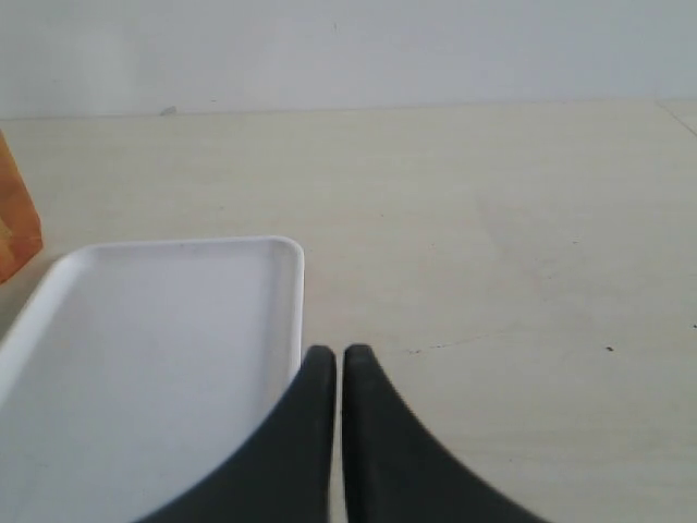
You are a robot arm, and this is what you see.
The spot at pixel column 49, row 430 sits 308 millimeters from the camera.
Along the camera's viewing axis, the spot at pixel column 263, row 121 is 645 millimeters out.
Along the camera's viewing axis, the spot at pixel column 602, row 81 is 637 millimeters out.
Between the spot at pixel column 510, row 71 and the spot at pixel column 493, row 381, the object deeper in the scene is the spot at pixel column 510, row 71.
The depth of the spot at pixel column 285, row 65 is 624 millimeters.
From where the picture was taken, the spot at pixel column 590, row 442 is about 290 millimeters away.
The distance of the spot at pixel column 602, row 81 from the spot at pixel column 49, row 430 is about 644 millimeters.
